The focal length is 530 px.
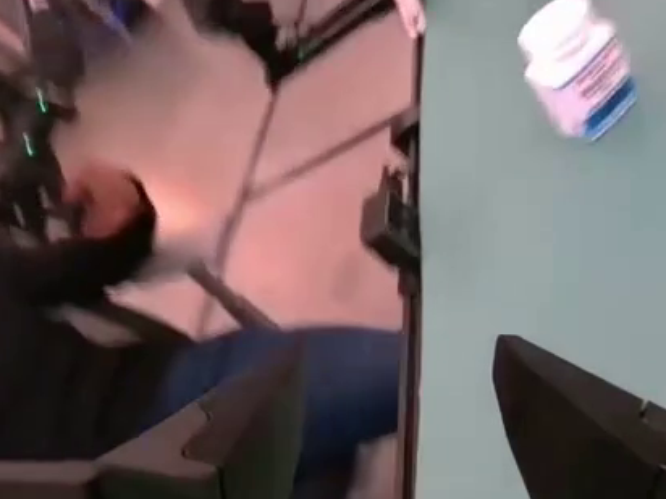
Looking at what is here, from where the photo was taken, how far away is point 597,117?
13.39 inches

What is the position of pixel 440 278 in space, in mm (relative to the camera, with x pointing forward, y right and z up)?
(376, 78, -21)

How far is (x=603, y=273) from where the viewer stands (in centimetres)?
29.6

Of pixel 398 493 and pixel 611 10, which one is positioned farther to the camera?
pixel 611 10

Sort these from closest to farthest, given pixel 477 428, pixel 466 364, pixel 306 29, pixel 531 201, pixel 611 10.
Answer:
pixel 477 428 < pixel 466 364 < pixel 531 201 < pixel 611 10 < pixel 306 29

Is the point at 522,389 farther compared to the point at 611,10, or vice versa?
the point at 611,10

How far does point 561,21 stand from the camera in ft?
1.027

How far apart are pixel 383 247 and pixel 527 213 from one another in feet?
0.339

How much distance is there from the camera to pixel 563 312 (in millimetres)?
301

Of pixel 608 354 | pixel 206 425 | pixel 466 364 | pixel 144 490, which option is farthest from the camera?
pixel 466 364

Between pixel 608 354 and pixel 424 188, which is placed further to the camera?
pixel 424 188

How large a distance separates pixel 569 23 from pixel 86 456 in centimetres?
49.9

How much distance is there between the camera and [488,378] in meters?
0.311

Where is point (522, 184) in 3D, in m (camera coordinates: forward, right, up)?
(0.372, 0.136, 0.046)

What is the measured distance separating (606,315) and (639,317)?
16 mm

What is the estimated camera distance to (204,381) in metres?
0.531

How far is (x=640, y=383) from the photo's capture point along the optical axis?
0.253m

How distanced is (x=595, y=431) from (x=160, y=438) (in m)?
0.056

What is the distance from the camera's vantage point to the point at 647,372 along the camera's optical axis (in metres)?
0.256

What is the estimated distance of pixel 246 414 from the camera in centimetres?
7.0

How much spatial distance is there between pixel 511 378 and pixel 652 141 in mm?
297

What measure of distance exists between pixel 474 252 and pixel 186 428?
1.070 ft

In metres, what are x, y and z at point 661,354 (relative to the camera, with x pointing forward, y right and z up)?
(0.256, 0.166, -0.053)
